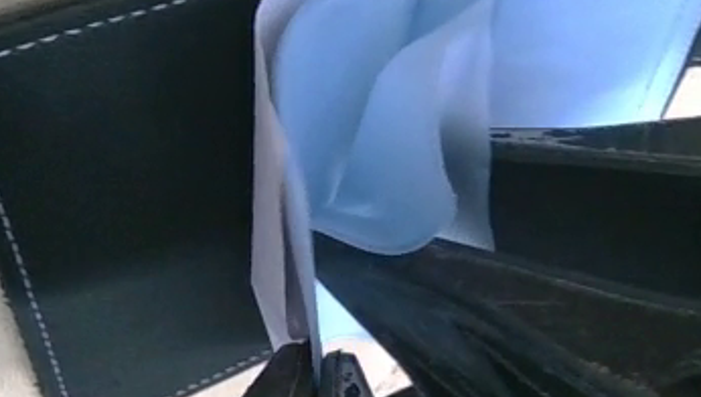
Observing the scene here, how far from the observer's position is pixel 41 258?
0.453 ft

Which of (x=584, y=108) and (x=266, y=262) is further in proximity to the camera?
(x=584, y=108)

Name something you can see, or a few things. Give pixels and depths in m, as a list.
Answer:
- card holder (102,213): 0.139 m

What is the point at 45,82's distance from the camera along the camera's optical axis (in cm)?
11.7

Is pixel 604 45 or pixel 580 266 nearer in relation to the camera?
pixel 580 266

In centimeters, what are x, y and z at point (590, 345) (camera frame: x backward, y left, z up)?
(-10.7, -3.0, -1.8)

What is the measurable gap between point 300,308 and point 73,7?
0.06m

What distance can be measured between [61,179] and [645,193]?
0.09 m

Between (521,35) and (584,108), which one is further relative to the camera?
(584,108)

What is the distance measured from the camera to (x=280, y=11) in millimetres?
129

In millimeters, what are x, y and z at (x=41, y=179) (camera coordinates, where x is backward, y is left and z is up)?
(-127, 45, 3)

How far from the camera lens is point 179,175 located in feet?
0.47

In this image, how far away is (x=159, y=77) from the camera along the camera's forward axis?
0.418 ft

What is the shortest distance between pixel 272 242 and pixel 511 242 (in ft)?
0.14

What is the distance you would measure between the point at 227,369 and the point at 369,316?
58 mm

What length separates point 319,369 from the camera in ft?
0.42

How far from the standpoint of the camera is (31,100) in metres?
0.12

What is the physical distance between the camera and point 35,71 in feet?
0.38
